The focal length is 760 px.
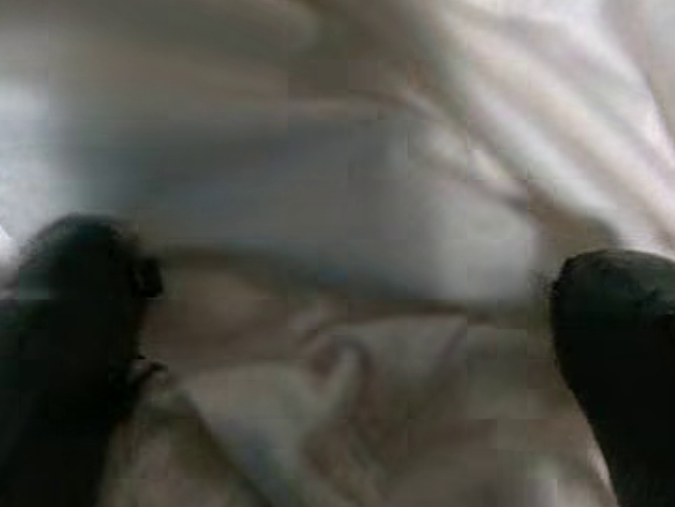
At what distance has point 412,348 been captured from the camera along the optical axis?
0.333 feet

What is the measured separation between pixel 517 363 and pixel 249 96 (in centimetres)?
4.8

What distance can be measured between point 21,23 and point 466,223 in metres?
0.065

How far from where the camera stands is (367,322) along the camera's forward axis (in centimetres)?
10.3

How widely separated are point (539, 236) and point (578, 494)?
0.036 meters

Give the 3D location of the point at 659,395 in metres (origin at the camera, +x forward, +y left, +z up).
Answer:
(0.083, -0.034, -0.015)

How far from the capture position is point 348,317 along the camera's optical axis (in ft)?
0.338

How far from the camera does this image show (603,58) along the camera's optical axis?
0.378 feet

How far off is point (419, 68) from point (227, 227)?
0.035 m

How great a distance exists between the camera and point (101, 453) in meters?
0.081

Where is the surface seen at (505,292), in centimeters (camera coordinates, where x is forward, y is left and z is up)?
(10.5, -2.3, -0.5)

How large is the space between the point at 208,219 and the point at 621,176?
0.201 ft

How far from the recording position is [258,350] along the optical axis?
0.097m

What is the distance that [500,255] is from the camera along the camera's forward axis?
4.24 inches

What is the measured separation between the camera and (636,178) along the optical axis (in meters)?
0.114

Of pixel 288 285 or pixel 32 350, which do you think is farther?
pixel 288 285

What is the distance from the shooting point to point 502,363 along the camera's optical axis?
0.099 meters

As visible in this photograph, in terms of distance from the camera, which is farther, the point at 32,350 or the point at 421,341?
the point at 421,341

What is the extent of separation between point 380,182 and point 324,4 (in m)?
0.025

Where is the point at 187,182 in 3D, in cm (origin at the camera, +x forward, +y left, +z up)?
(9.6, 1.9, 0.9)
